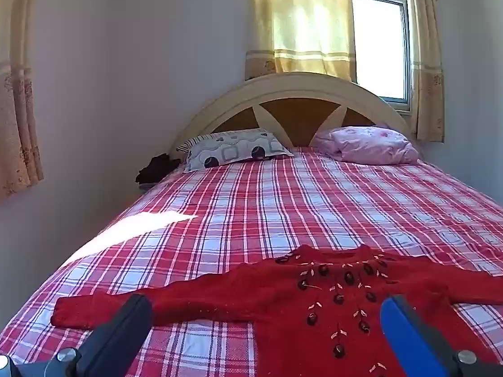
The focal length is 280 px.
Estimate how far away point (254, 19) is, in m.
1.574
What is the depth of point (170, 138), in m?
1.933
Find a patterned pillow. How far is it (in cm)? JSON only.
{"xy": [218, 149], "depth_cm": 145.7}
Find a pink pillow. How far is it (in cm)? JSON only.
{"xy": [363, 145], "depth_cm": 145.6}
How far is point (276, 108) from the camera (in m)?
1.822
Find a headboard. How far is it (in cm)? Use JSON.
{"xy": [298, 104], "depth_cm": 180.7}
